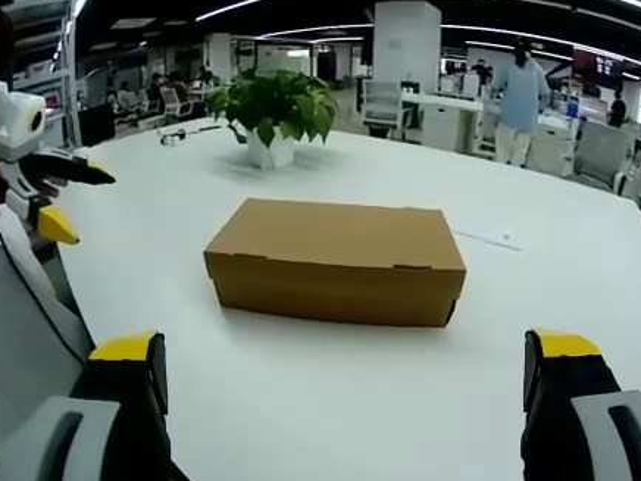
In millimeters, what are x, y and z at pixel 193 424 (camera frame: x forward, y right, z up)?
(247, -126, -184)

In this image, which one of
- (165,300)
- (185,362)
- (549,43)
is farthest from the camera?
(549,43)

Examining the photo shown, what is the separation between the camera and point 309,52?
516.5 cm

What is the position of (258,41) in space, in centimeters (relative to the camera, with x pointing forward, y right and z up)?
(507.1, -130.5, 381.5)

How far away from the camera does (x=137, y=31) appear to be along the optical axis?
452.8 cm

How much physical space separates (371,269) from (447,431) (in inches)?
7.36

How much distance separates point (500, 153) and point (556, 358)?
9.590 feet

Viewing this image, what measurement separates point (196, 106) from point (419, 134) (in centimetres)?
367.6

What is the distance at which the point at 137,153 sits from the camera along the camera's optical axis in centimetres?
112.3

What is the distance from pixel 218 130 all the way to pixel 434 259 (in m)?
1.405

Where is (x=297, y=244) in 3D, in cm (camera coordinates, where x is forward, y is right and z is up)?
(35.6, -2.6, -0.5)

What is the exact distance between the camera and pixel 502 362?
293mm

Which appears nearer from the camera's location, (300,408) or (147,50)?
(300,408)

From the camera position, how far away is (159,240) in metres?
0.534

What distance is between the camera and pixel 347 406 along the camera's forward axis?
0.272 meters

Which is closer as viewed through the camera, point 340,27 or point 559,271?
point 559,271

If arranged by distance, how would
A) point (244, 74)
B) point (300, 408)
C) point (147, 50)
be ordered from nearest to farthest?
1. point (300, 408)
2. point (244, 74)
3. point (147, 50)

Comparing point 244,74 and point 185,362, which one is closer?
point 185,362

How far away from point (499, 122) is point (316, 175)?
2344 millimetres

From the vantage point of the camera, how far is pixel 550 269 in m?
0.424

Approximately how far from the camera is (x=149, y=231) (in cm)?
56.5

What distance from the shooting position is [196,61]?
17.841ft

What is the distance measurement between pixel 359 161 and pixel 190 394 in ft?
2.680
